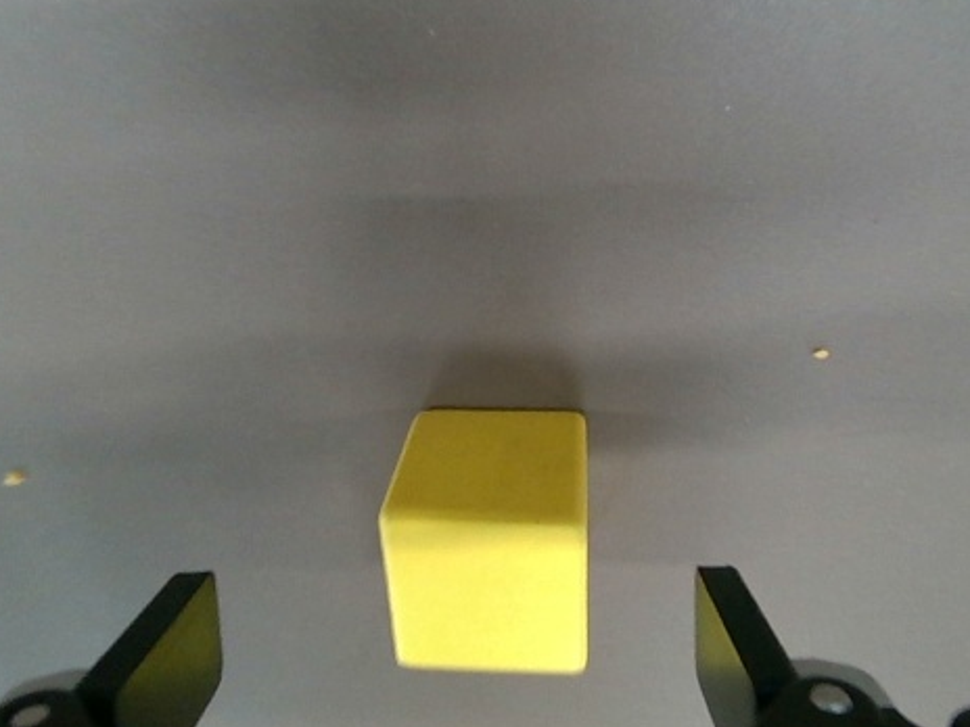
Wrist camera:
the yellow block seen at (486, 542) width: 49 mm
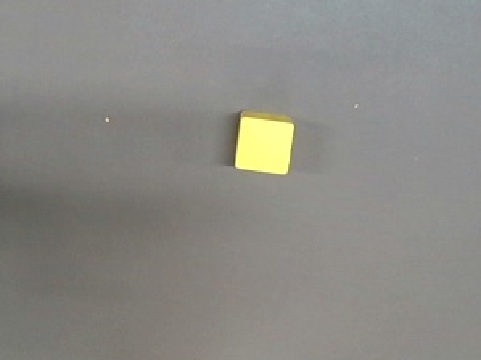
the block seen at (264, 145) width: 51 mm
